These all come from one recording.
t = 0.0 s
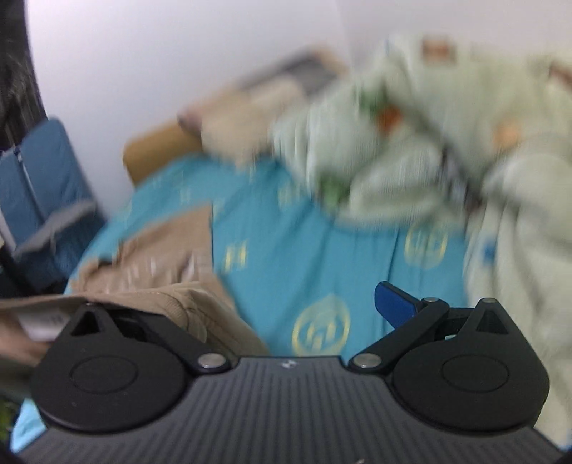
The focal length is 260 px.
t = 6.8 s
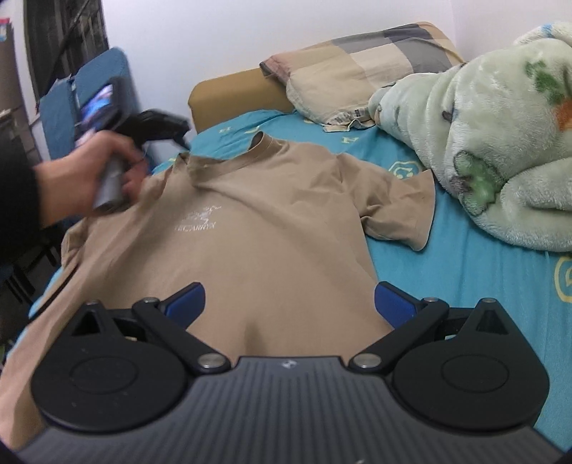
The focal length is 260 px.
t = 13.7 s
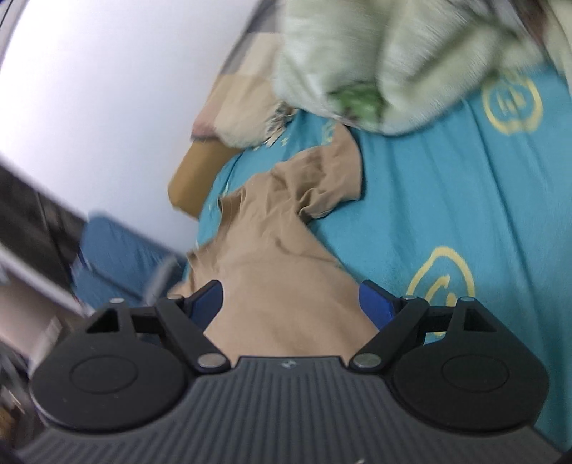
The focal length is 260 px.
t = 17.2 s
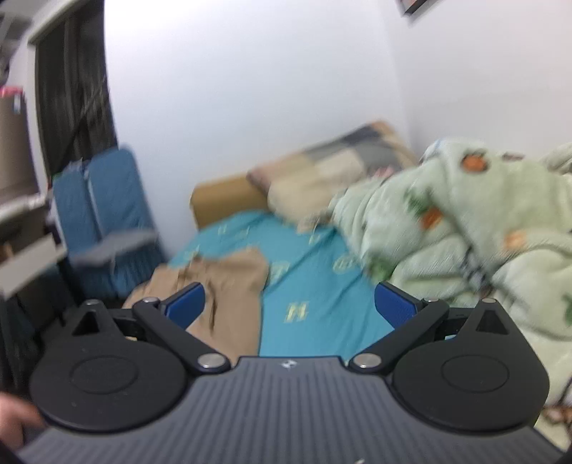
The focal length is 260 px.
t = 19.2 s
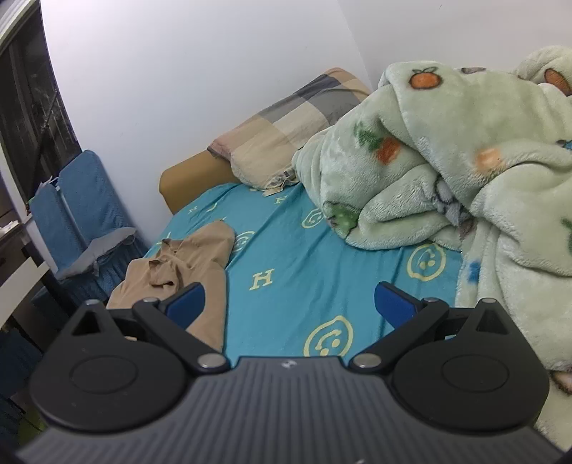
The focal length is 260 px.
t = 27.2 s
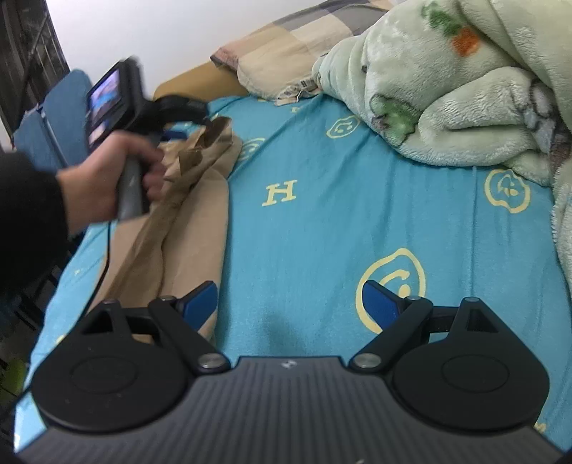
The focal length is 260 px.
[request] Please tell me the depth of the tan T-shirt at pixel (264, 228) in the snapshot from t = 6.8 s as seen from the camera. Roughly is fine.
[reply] The tan T-shirt at pixel (264, 228) in the snapshot from t = 6.8 s sits 0.29m from the camera.
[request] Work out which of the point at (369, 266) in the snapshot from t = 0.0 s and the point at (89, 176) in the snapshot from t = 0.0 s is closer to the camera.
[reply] Out of the point at (369, 266) in the snapshot from t = 0.0 s and the point at (89, 176) in the snapshot from t = 0.0 s, closest to the camera is the point at (369, 266) in the snapshot from t = 0.0 s.
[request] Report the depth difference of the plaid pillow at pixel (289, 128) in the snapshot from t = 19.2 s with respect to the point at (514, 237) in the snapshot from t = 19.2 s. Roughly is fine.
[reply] Along the optical axis, the plaid pillow at pixel (289, 128) in the snapshot from t = 19.2 s is offset behind the point at (514, 237) in the snapshot from t = 19.2 s by 0.77m.
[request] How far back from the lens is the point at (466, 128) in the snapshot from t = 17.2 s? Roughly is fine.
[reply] In camera coordinates, the point at (466, 128) in the snapshot from t = 17.2 s has a depth of 0.71m.
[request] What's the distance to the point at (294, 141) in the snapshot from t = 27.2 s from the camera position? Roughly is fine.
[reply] Looking through the camera, the point at (294, 141) in the snapshot from t = 27.2 s is about 0.46m away.
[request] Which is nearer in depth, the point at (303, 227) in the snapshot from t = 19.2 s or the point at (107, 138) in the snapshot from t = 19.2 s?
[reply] The point at (303, 227) in the snapshot from t = 19.2 s and the point at (107, 138) in the snapshot from t = 19.2 s differ in depth, and the closer of them is the point at (303, 227) in the snapshot from t = 19.2 s.
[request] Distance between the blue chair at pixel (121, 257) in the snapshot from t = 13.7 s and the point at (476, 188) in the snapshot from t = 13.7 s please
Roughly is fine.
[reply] In the real scene, the blue chair at pixel (121, 257) in the snapshot from t = 13.7 s and the point at (476, 188) in the snapshot from t = 13.7 s are separated by 1.53m, point to point.
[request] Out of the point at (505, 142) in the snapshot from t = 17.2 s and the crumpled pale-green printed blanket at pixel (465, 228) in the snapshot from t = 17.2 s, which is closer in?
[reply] Comparing the point at (505, 142) in the snapshot from t = 17.2 s and the crumpled pale-green printed blanket at pixel (465, 228) in the snapshot from t = 17.2 s, the smaller distance from the camera belongs to the crumpled pale-green printed blanket at pixel (465, 228) in the snapshot from t = 17.2 s.
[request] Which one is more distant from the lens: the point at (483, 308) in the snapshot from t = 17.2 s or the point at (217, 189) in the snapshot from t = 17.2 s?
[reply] Measured from the camera, the farther of the point at (483, 308) in the snapshot from t = 17.2 s and the point at (217, 189) in the snapshot from t = 17.2 s is the point at (217, 189) in the snapshot from t = 17.2 s.
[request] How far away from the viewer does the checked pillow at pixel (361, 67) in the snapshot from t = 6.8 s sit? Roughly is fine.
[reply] The camera depth at the checked pillow at pixel (361, 67) in the snapshot from t = 6.8 s is 0.66m.
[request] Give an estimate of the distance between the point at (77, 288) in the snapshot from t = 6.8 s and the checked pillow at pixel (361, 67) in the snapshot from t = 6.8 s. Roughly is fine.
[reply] The distance separating the point at (77, 288) in the snapshot from t = 6.8 s and the checked pillow at pixel (361, 67) in the snapshot from t = 6.8 s is roughly 0.83m.
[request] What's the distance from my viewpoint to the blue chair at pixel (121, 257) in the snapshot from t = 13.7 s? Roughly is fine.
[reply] From where the picture was taken, the blue chair at pixel (121, 257) in the snapshot from t = 13.7 s is about 1.24m away.
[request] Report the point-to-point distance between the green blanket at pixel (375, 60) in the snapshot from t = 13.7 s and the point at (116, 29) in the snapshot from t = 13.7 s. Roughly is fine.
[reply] A straight line from the green blanket at pixel (375, 60) in the snapshot from t = 13.7 s to the point at (116, 29) in the snapshot from t = 13.7 s would be 1.18m long.
